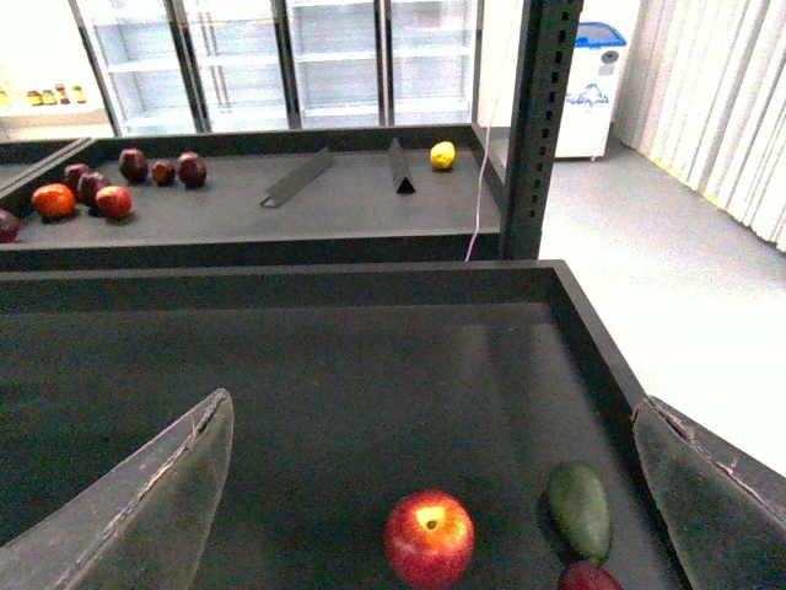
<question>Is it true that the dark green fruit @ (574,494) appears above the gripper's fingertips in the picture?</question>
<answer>No.</answer>
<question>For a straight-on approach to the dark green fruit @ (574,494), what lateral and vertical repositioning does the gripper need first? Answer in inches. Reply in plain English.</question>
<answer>The horizontal and vertical correction to target the dark green fruit @ (574,494) is 6.6 in right and 13.0 in down.</answer>
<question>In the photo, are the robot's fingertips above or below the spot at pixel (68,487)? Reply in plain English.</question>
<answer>The robot's fingertips appear above the spot at pixel (68,487) in the photo.</answer>
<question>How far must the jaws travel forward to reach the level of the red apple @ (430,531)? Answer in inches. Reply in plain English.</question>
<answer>The forward offset of the red apple @ (430,531) from the gripper's fingertips along the gripper's axis is 7.6 in.</answer>
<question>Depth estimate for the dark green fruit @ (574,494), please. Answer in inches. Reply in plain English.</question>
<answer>Relative to the camera, the dark green fruit @ (574,494) sits at a depth of 18.7 in.</answer>
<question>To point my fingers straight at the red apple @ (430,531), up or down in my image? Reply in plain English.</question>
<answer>In the wrist camera image, pointing straight at the red apple @ (430,531) requires the gripper to move down.</answer>
